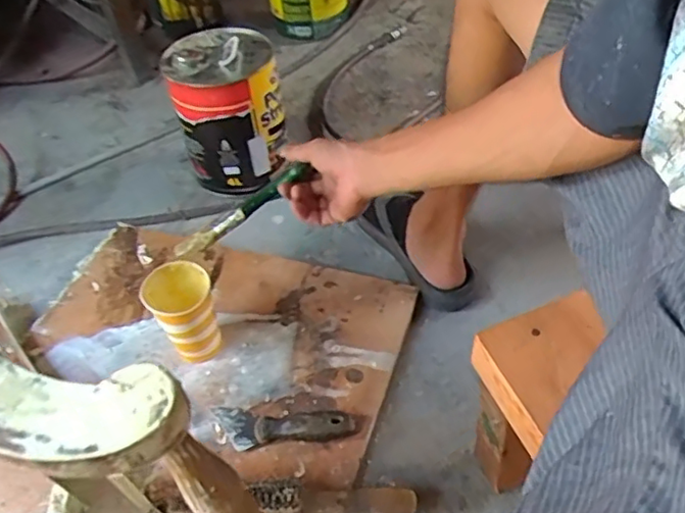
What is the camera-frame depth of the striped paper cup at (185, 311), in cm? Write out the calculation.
Edge pixels: (156, 267), (218, 352)
Physical span across the line of sight ≈ 12.5 cm
Span in the image = √((218 − 156)² + (352 − 267)²) = 105 px
Focal length ≈ 630 px
Depth = focal length × physical span ÷ span in the image = 630 × 12.5 ÷ 105 = 75.0 cm
